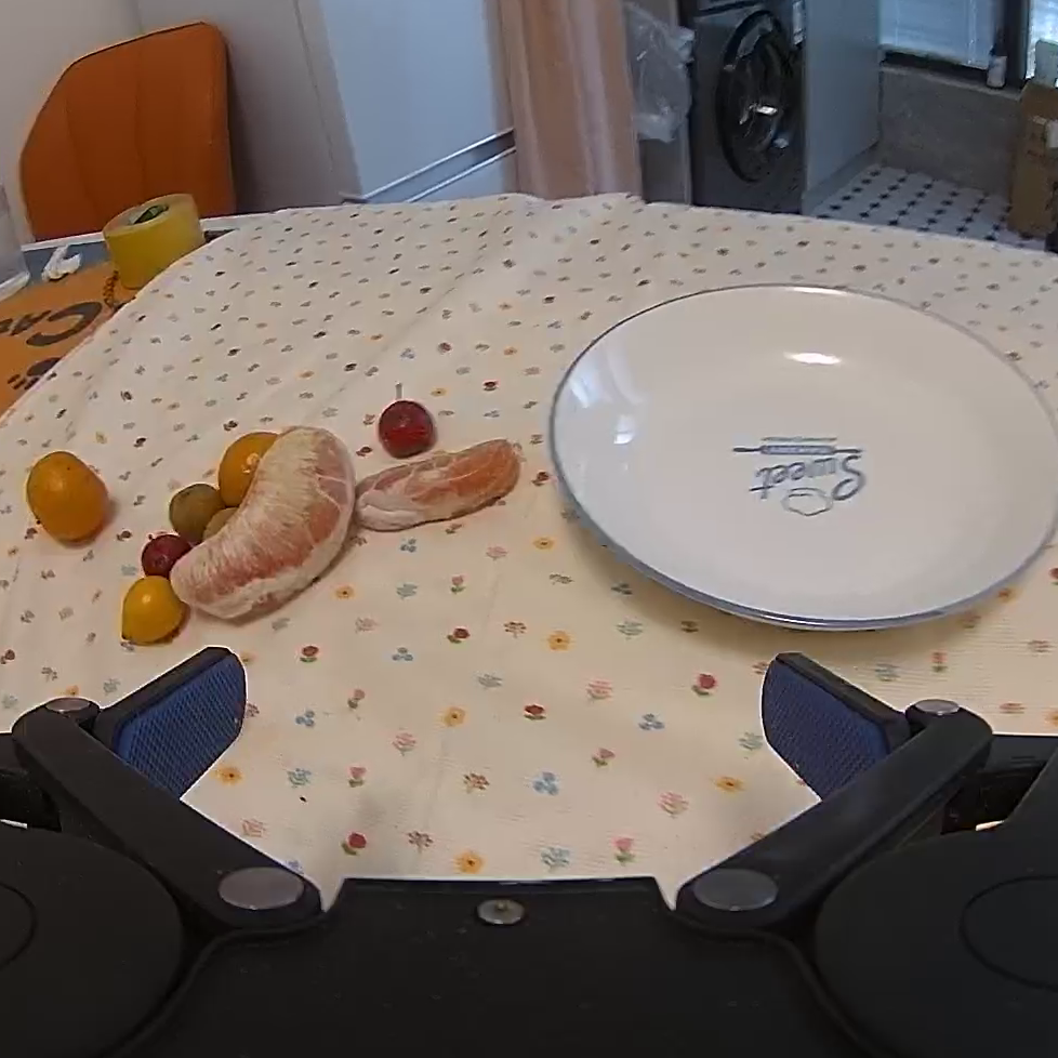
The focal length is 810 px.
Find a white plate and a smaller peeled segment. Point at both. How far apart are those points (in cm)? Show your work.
White plate: at (792, 454), depth ≈ 32.6 cm
Smaller peeled segment: at (450, 484), depth ≈ 32.3 cm
Gap in the image plane ≈ 14.4 cm
Depth gap = 32.6 − 32.3 = 0.3 cm
Total distance = √(gap in the image plane² + depth gap²) = √(14.4² + 0.3²) = 14.4 cm
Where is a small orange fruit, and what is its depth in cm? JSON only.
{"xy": [65, 493], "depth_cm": 33.7}
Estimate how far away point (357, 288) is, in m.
0.515
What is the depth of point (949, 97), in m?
2.169
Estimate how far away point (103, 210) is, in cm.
118.9
